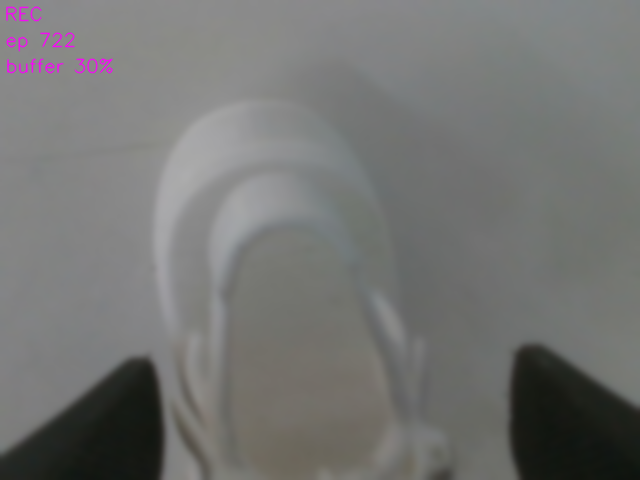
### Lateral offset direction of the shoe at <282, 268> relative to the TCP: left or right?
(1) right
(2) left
(2)

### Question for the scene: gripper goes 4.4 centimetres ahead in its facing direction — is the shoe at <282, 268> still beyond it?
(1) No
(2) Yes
(1)

